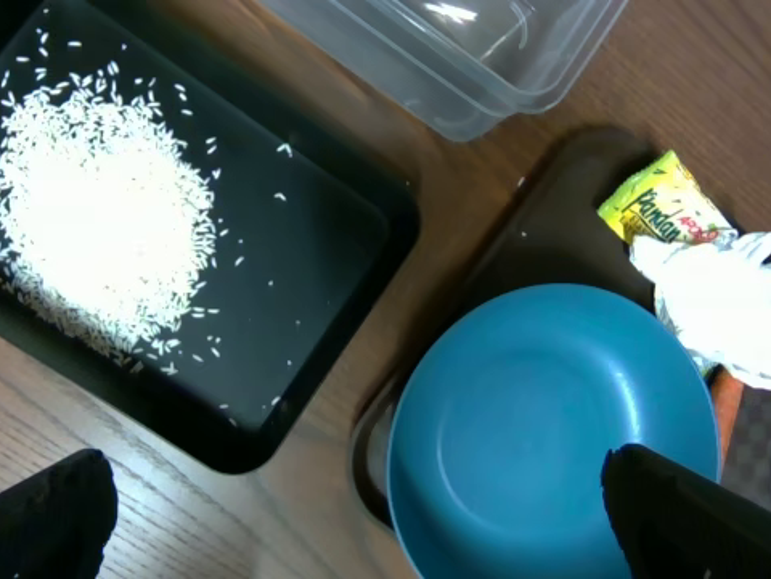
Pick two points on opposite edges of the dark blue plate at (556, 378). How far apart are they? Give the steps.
Physical size ≈ 19.2 cm
Opposite edges: (392, 432), (715, 429)
Size in pixels = √((715 − 392)² + (432 − 429)²) = 323 px
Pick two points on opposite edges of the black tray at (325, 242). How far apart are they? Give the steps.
Physical size ≈ 20.5 cm
Opposite edges: (18, 347), (215, 51)
Size in pixels = √((215 − 18)² + (347 − 51)²) = 356 px
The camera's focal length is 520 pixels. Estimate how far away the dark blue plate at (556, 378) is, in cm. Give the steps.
Depth = focal length × physical size / size in pixels = 520 × 19.2 / 323 = 30.9 cm
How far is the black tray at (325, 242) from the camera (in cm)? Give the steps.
Depth = focal length × physical size / size in pixels = 520 × 20.5 / 356 = 29.9 cm
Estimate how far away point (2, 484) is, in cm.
29.6
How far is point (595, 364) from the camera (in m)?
0.338
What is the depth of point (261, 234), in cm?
31.9
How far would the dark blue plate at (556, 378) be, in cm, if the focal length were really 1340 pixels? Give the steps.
Depth = focal length × physical size / size in pixels = 1340 × 19.2 / 323 = 79.7 cm
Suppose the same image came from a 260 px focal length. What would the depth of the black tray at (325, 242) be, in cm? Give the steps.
Depth = focal length × physical size / size in pixels = 260 × 20.5 / 356 = 15.0 cm
